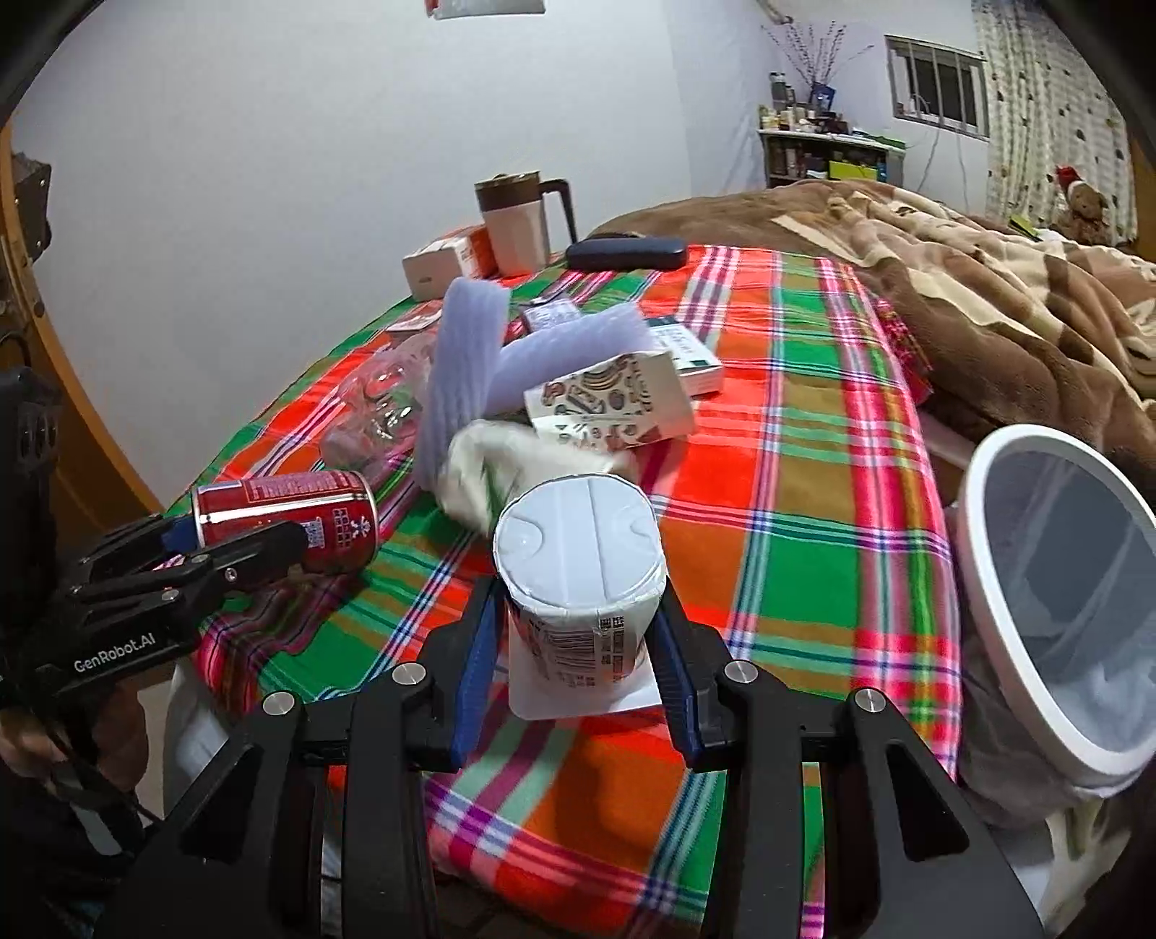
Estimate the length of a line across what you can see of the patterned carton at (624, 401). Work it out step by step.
Physical size ≈ 7.6 cm
Edges: (533, 422), (684, 389)
Size in the image = √((684 - 533)² + (422 - 389)²) = 155 px
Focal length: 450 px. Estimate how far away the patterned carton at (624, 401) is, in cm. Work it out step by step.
Depth = focal length × physical size / size in the image = 450 × 7.6 / 155 = 22.1 cm
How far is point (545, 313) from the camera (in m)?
0.278
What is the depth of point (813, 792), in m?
0.101
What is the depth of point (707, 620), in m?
0.165
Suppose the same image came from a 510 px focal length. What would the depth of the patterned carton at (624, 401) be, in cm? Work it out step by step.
Depth = focal length × physical size / size in the image = 510 × 7.6 / 155 = 25.0 cm
